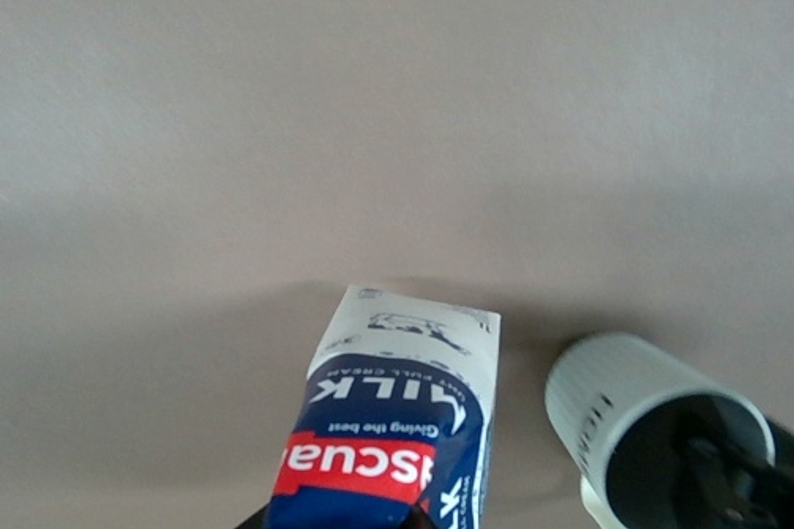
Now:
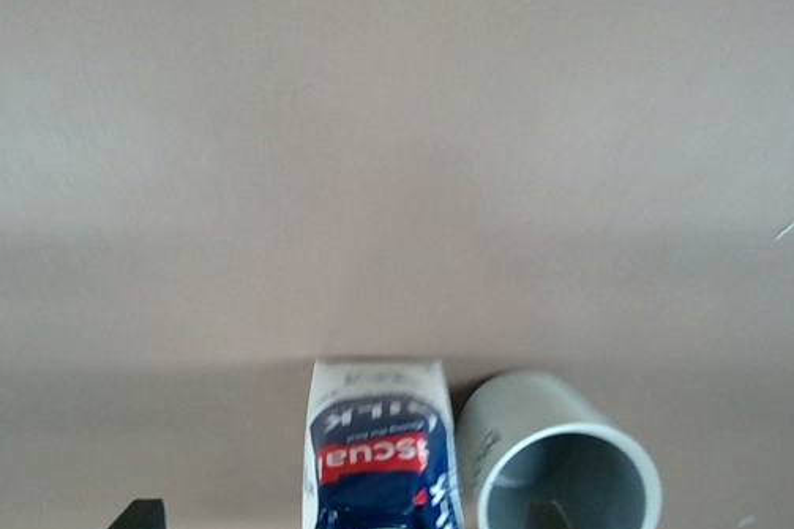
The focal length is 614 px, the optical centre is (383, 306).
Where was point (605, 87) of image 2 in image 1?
[704, 52]
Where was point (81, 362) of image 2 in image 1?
[172, 344]
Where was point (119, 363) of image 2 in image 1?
[210, 345]
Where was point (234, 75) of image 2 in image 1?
[327, 46]
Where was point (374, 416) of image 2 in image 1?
moved
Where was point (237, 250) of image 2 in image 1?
[330, 227]
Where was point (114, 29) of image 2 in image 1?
[203, 1]
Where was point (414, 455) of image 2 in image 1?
moved
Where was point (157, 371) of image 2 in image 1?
[249, 352]
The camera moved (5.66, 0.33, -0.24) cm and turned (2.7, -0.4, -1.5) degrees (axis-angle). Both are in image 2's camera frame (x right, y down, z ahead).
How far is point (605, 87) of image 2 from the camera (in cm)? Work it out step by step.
Match in image 1: (704, 52)
Lens distortion: small
With the camera's turn undone = (704, 52) rotated by (-2.7, 0.4, 1.5) degrees = (710, 93)
Parallax in x = 710 - 605 = 105 px
Pixels from centre = 710 - 383 = 327 px
Depth = (focal length * move right - pixels from centre * move ahead) / parallax = (614 * 5.66 - 327 * (-0.24)) / 105 = (3475.24 - (-78.48)) / 105 = 3553.72 / 105 = 33.8 cm
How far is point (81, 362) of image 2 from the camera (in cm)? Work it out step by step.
Match in image 1: (172, 344)
Lens distortion: small
With the camera's turn undone = (172, 344) rotated by (-2.7, 0.4, 1.5) degrees = (175, 368)
Parallax in x = 175 - 81 = 94 px
Pixels from centre = 175 - 383 = -208 px
Depth = (focal length * move right - pixels from centre * move ahead) / parallax = (614 * 5.66 - (-208) * (-0.24)) / 94 = (3475.24 - 49.92) / 94 = 3425.32 / 94 = 36.4 cm
